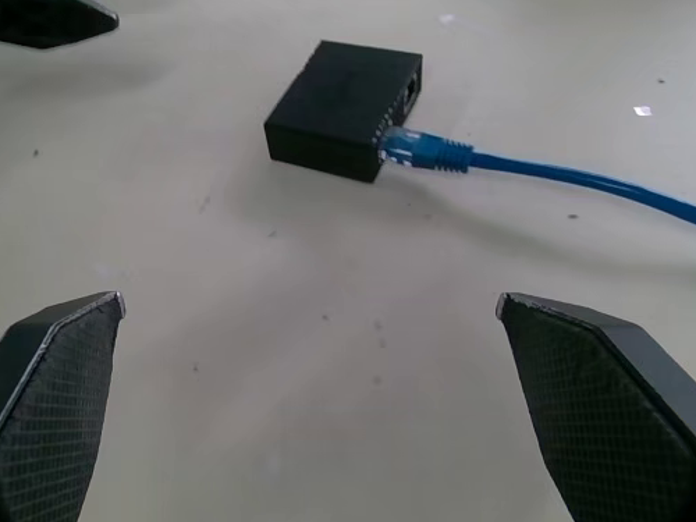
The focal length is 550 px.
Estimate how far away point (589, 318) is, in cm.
7.9
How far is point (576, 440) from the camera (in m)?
0.078
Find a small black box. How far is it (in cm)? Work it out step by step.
Location: (352, 92)
Edges: (287, 92), (402, 121)
Size in pixels = sqrt((402 - 287)^2 + (121 - 92)^2) = 119 px
Actual size: about 4.7 cm
Depth = focal length * actual size / size in pixels = 550 * 4.7 / 119 = 21.7 cm
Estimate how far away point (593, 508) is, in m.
0.074
